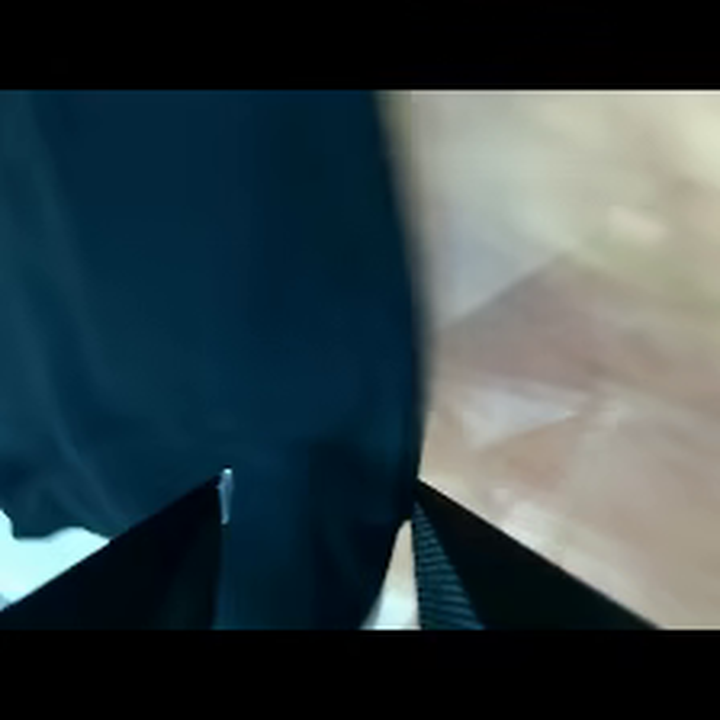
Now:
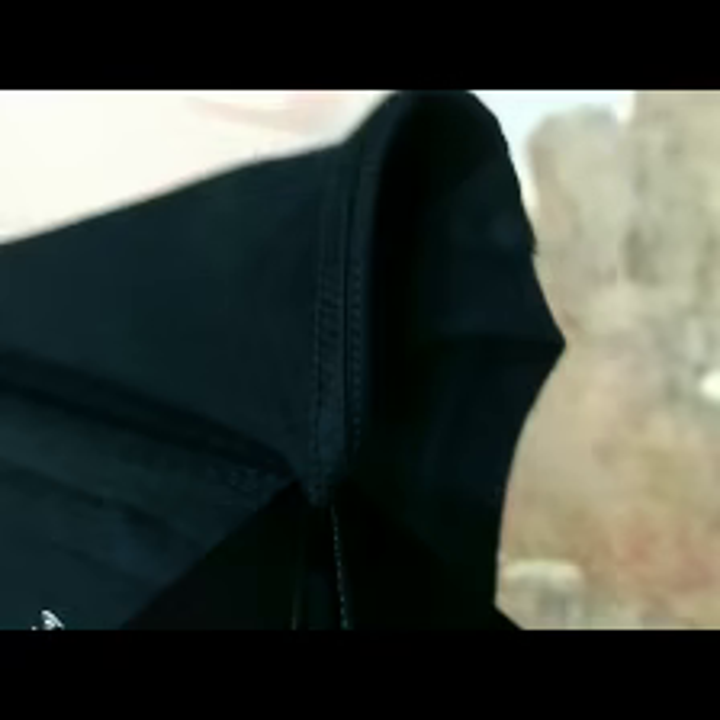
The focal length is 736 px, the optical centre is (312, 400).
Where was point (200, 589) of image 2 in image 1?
on the gripper
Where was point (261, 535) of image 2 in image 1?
on the gripper
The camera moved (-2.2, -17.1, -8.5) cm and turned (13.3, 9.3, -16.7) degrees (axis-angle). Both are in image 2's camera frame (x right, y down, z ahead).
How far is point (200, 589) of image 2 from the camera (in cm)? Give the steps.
Match in image 1: it moves with the camera, so can't triangulate
Depth by eye: about 13.3 cm
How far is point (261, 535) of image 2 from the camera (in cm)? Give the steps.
Match in image 1: it moves with the camera, so can't triangulate
Depth by eye: about 15.7 cm
